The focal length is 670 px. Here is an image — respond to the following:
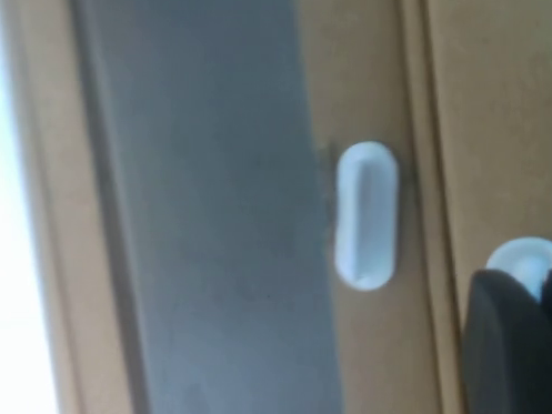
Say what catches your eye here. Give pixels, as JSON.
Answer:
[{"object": "white knob", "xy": [528, 258]}]

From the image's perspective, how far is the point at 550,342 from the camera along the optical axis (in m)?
0.085

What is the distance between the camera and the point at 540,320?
0.092 m

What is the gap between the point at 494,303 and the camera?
0.102 metres

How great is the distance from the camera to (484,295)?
10.9 centimetres

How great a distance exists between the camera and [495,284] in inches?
4.28

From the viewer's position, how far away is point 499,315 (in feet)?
0.315

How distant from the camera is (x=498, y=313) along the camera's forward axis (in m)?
0.097
